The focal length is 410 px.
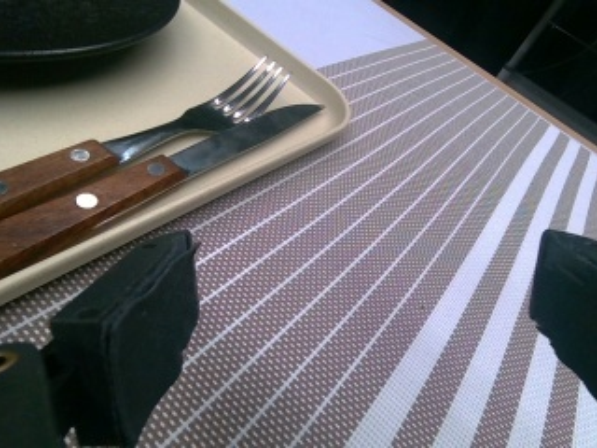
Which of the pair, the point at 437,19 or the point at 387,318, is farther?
the point at 437,19

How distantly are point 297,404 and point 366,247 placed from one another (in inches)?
3.07

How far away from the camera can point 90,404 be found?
0.208 ft

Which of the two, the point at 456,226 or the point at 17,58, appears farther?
the point at 456,226

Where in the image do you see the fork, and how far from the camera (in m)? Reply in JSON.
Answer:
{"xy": [204, 112], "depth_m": 0.195}

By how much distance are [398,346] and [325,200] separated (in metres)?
0.07

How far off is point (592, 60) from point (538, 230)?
1.63m

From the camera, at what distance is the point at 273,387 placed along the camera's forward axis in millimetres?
126

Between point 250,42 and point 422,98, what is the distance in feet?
0.45

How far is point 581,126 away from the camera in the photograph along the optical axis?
1447 mm

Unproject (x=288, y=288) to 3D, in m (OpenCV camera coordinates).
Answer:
(-0.004, 0.024, 0.153)

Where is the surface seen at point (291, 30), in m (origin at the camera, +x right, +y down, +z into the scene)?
(-0.004, -0.146, 0.307)

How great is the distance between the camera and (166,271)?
0.08 metres

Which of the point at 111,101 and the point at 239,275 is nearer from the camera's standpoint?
the point at 239,275

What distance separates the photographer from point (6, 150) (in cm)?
15.1

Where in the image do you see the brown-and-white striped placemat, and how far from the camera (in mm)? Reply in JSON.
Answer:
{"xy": [418, 280], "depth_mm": 178}

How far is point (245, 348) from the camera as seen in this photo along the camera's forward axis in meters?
0.13

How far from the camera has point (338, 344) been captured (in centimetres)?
14.4

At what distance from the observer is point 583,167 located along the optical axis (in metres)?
0.34
